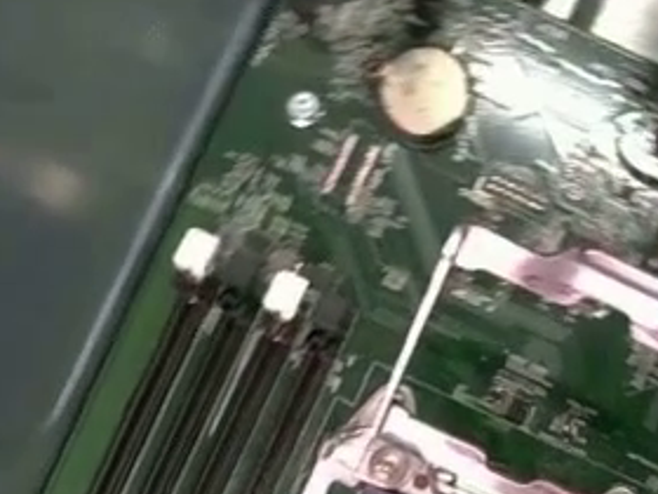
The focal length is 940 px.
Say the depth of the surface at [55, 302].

0.186 metres.

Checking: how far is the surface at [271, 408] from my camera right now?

0.208 metres.

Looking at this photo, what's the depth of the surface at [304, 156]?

0.218 metres.

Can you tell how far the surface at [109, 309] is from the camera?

0.211 metres.

